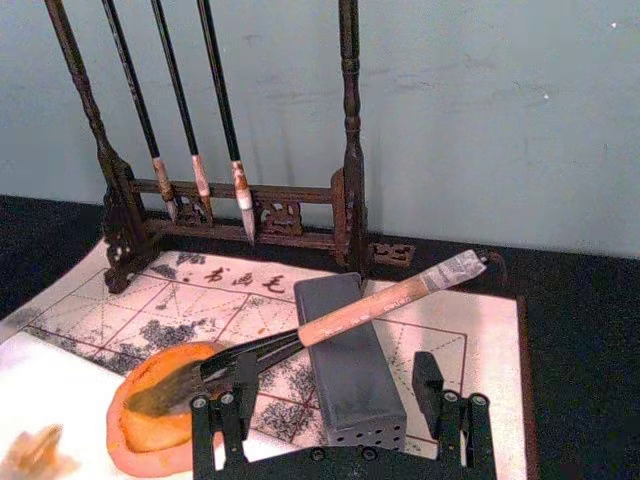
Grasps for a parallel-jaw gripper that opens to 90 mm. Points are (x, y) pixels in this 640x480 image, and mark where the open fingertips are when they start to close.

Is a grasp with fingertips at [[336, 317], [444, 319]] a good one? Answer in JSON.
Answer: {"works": false, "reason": "too_narrow"}

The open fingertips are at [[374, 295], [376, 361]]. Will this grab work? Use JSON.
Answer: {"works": true}

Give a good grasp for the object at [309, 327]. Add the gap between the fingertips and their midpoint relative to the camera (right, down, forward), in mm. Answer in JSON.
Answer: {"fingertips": [[360, 295], [380, 364]], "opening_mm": 58, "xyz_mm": [31, 52, 236]}

